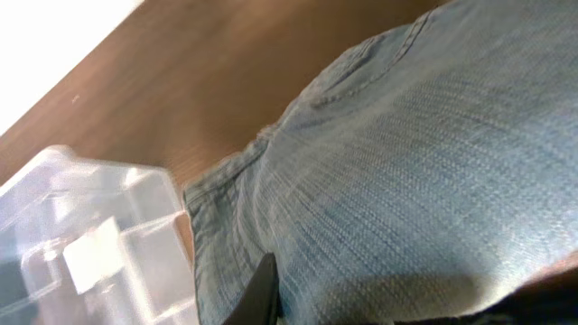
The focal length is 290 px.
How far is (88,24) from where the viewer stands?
1.323 feet

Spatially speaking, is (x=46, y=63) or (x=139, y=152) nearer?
(x=139, y=152)

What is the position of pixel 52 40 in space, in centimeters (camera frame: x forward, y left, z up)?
(40.3, 32.5, 16.9)

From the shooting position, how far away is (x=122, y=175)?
13.16 inches

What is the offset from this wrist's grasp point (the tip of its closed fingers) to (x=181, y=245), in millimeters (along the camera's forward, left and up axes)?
(271, 131, -70)

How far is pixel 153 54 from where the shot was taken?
0.393 m

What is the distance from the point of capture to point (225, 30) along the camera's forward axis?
35.3 centimetres

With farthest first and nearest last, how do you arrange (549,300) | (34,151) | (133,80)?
(34,151), (133,80), (549,300)

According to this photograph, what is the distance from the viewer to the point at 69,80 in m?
0.459

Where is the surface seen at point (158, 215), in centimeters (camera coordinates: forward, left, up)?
(36.8, 16.1, -6.8)

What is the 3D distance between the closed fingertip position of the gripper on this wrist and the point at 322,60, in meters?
0.259

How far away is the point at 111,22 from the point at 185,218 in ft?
0.983

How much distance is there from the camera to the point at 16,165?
20.05 inches

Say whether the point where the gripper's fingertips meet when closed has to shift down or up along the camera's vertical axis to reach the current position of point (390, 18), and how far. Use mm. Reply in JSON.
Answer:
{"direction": "up", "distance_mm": 174}

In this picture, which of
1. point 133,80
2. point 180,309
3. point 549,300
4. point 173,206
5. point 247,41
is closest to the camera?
point 549,300

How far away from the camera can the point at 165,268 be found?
327 mm

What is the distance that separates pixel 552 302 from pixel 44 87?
696mm

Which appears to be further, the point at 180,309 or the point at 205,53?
the point at 205,53

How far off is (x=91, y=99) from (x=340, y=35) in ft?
1.239

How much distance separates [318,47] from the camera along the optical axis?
0.310 metres

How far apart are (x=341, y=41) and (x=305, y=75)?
0.050 metres

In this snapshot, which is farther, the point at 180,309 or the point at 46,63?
the point at 46,63

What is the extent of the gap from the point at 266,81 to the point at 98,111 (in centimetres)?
27.7

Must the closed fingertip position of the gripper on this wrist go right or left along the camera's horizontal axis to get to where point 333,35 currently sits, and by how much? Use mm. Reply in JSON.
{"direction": "right", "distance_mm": 49}

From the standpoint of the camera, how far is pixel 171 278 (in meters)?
0.323

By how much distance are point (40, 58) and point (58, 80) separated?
5.5 centimetres

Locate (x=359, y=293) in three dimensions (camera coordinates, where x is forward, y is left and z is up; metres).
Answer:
(0.069, -0.017, -0.031)
